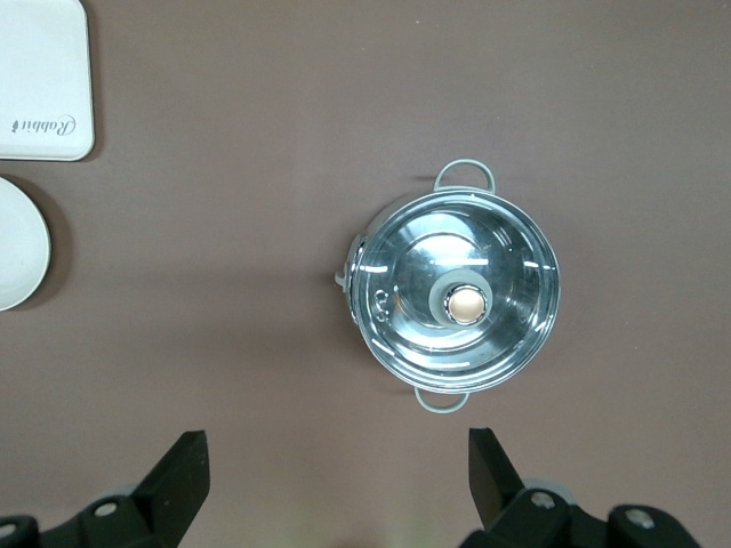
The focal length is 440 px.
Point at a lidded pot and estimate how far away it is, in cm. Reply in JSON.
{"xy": [457, 299], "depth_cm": 46.1}
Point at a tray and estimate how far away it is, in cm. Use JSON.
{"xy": [43, 80], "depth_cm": 59.7}
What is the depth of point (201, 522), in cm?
69.8
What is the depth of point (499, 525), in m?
0.10
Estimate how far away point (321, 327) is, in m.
0.65
